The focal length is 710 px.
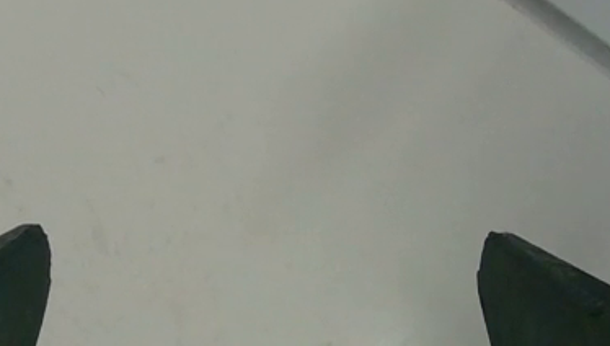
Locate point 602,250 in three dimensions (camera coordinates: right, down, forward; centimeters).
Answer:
(12.5, 3.2, 30.3)

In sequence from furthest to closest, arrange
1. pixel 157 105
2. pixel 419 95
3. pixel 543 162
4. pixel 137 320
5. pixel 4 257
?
1. pixel 157 105
2. pixel 137 320
3. pixel 419 95
4. pixel 543 162
5. pixel 4 257

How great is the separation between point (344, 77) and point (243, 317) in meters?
0.130

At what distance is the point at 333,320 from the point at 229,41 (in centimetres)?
16.2

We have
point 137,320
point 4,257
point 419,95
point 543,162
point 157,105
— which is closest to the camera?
point 4,257

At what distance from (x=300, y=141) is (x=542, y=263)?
9.73 inches

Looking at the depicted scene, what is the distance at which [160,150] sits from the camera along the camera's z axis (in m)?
0.390

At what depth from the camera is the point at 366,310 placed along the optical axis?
1.085 feet

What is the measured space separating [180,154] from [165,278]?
0.067 metres

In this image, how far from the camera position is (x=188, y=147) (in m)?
0.384

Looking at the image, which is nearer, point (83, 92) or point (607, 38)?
point (607, 38)

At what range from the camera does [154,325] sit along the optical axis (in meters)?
0.366

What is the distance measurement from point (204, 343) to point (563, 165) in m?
0.190

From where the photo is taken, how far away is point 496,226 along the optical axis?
1.049ft

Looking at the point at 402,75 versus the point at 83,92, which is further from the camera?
the point at 83,92

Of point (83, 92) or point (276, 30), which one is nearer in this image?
point (276, 30)

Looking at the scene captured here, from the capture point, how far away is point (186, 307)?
0.362 m

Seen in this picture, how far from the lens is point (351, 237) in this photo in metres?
0.341

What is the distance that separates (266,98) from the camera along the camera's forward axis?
37.5cm

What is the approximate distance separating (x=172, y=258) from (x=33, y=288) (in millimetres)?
234

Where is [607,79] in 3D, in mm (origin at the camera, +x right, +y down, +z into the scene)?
(135, -42, 320)

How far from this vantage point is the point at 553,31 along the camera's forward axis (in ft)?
1.109

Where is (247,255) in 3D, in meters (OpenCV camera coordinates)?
(-0.030, 0.041, 0.357)
